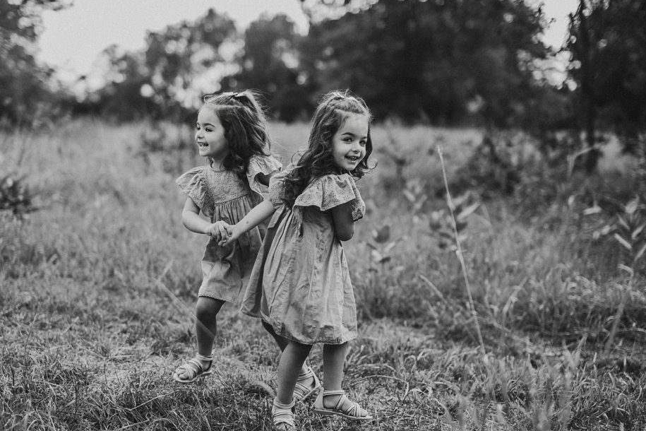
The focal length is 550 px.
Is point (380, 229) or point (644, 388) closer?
point (644, 388)

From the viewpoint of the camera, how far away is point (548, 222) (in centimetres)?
567

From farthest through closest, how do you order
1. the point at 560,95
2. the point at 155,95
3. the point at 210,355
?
the point at 155,95 → the point at 560,95 → the point at 210,355

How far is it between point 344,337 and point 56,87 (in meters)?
9.83

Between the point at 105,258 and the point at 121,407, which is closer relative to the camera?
the point at 121,407

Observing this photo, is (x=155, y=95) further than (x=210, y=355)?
Yes

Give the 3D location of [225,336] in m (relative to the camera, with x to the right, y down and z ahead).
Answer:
(-0.62, 0.77, 3.43)

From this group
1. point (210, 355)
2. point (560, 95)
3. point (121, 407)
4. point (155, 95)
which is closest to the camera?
point (121, 407)

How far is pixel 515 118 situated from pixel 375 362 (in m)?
5.19

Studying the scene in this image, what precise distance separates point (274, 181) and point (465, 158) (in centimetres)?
643

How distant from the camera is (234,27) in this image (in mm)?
39457

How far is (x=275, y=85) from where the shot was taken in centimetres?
3568

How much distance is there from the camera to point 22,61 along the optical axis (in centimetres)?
795

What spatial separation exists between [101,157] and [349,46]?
1719 cm

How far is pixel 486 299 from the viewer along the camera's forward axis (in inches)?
150

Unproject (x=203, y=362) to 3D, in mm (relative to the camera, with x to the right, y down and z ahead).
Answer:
(-623, 763, 2814)

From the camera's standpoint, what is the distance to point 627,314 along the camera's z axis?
3854mm

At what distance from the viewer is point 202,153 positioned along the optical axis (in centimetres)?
265

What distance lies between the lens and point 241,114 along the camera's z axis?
2.71 metres

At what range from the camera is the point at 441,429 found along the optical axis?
2565mm

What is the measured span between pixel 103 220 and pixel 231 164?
9.52 ft

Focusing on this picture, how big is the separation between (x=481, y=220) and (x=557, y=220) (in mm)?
875

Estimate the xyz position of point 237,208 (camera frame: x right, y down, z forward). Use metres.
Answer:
(-0.43, -0.03, 2.76)
